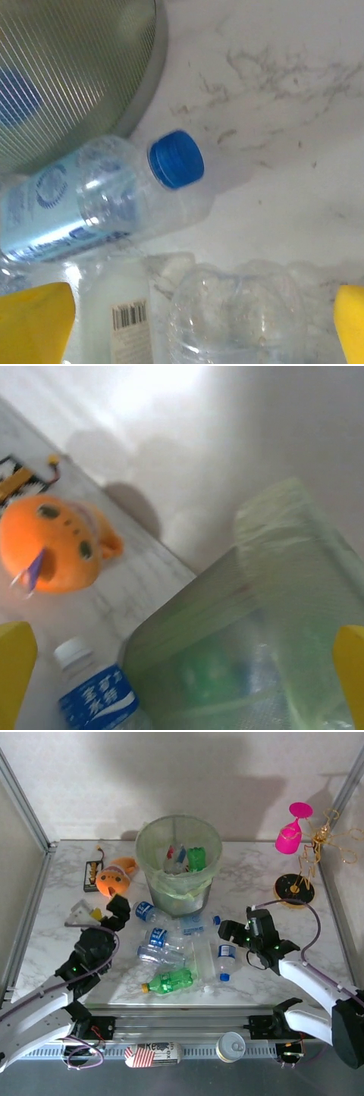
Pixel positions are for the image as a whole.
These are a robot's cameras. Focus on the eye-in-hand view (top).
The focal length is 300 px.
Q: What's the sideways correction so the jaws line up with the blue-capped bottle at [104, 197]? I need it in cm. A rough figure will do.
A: left 6 centimeters
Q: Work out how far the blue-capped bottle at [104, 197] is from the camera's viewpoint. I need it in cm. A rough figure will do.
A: 17 centimeters
